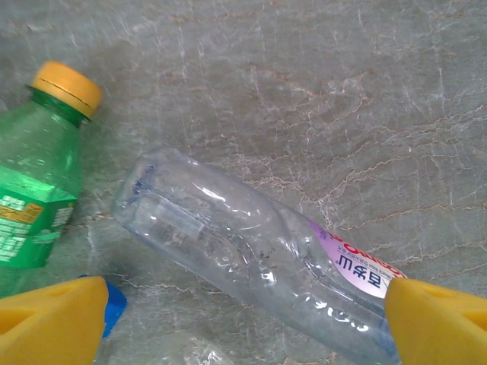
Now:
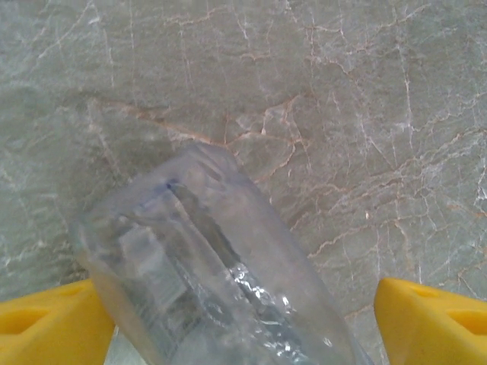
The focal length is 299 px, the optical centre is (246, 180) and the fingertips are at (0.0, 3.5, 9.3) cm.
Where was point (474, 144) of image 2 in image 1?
out of view
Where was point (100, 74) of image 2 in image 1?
[258, 55]
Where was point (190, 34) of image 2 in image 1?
[305, 37]
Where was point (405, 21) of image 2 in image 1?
[439, 32]
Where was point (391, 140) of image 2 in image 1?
[428, 104]
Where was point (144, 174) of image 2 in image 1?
[275, 107]
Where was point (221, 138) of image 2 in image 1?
[318, 92]
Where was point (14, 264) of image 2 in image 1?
[210, 143]
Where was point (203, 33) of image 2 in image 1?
[312, 36]
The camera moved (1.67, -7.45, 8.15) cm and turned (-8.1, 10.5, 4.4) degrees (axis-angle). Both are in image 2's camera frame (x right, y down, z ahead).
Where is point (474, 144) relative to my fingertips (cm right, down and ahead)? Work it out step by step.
Same point in image 1: out of view, so can't triangulate
Depth ≈ 15.4 cm
Right of the camera ≈ 11.9 cm
Down from the camera ≈ -1.8 cm
Offset = (right, down, depth) - fingertips = (11.9, -1.8, 15.4) - (0.0, 3.5, 9.3) = (11.9, -5.3, 6.1) cm
Between the fingers? no
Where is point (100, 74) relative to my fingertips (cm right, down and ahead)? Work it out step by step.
Same point in image 1: (258, 55)
Lens distortion: small
Corrected for the turn = (258, 55) rotated by (8.1, -10.5, -4.4) degrees = (189, 1)
Parallax in x = 189 - 100 = 89 px
Pixels from centre = 189 - 246 = -57 px
Depth = (focal length · move right - pixels from centre · move ahead) / parallax = (299 · 1.67 - (-57) · 8.15) / 89 = (499.33 - (-464.55)) / 89 = 963.88 / 89 = 10.8 cm
Right of the camera = (x - centre x) · depth / focal length = (100 - 246) · 10.8 / 299 = -5.3 cm
Down from the camera = (y - centre y) · depth / focal length = (74 - 180) · 10.8 / 299 = -3.8 cm
Offset = (right, down, depth) - fingertips = (-5.3, -3.8, 10.8) - (0.0, 3.5, 9.3) = (-5.3, -7.3, 1.5) cm
Between the fingers? no
